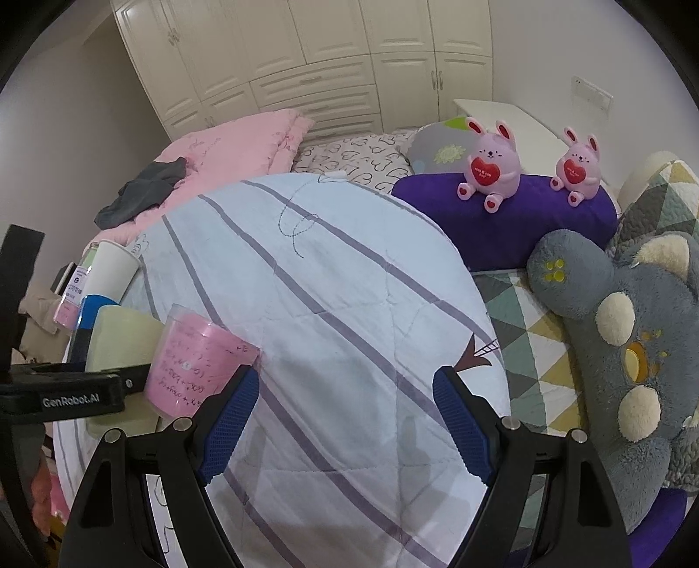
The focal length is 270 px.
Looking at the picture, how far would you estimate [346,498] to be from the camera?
0.12 meters

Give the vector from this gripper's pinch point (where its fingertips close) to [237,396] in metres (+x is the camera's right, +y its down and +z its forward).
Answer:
(-0.042, 0.000, -0.037)

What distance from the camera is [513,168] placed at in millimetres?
362

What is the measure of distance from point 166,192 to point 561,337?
48.98 inches

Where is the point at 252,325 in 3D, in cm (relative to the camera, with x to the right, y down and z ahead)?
(-7.2, 2.0, 20.1)

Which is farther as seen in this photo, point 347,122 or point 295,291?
point 347,122

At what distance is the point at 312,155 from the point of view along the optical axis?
1.25 metres

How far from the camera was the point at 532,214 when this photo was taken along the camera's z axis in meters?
0.41

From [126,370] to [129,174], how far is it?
3.23 m

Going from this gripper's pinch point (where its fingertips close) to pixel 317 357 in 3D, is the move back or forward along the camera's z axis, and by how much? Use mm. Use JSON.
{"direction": "forward", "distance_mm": 46}

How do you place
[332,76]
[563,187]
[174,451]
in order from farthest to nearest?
1. [332,76]
2. [563,187]
3. [174,451]

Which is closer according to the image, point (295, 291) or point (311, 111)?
point (295, 291)

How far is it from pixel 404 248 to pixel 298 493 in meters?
0.19

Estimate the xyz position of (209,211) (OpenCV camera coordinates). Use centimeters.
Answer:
(-18.0, -11.7, 31.4)

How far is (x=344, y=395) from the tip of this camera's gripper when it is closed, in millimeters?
36

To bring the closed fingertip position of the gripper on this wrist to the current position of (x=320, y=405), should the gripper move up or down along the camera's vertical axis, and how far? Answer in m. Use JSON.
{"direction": "down", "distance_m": 0.029}

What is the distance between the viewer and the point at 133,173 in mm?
2044

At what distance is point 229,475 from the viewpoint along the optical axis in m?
0.14

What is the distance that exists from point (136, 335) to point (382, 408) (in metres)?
0.18

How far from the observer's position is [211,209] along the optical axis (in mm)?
316

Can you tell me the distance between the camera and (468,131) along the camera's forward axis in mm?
833

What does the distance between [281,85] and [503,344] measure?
1.83 meters

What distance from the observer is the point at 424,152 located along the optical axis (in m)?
0.89

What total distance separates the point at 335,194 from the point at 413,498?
0.905 feet

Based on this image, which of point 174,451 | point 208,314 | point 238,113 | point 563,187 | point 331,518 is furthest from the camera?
point 238,113

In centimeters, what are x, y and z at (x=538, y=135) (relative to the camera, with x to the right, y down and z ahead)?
(82.8, -70.2, 76.3)

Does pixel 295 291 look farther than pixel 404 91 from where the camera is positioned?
No
